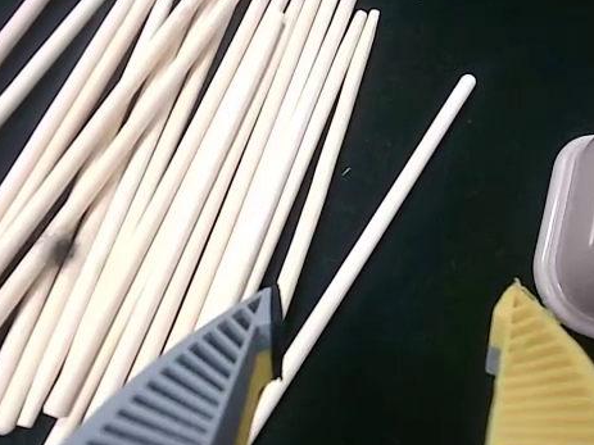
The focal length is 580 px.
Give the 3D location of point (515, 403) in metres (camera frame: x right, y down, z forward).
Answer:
(0.037, 0.031, 0.101)

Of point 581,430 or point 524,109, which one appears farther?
point 524,109

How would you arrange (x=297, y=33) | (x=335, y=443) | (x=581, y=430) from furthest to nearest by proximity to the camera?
(x=297, y=33)
(x=335, y=443)
(x=581, y=430)

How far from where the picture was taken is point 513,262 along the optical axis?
0.618 feet

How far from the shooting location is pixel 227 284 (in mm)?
174

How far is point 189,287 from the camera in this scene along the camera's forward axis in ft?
0.575

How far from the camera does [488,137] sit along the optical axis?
0.202m

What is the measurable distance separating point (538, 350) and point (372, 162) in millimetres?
94

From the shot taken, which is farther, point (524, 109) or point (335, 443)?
point (524, 109)

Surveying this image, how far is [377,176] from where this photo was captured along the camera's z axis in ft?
0.634

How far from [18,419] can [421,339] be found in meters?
0.115

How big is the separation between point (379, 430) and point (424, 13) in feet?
0.485

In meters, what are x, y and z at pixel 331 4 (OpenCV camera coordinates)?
(0.013, -0.080, 0.210)

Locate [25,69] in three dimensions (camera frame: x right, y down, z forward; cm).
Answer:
(-8.9, -5.0, 19.1)

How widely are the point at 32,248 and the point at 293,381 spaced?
8.6 cm

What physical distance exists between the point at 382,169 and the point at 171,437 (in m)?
0.128

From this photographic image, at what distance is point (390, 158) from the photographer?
196 millimetres

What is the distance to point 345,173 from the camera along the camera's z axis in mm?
192

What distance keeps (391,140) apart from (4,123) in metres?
0.126

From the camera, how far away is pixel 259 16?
206 millimetres

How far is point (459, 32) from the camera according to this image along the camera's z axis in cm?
21.5

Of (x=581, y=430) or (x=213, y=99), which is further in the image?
(x=213, y=99)

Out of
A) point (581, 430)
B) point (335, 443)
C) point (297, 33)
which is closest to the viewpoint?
point (581, 430)
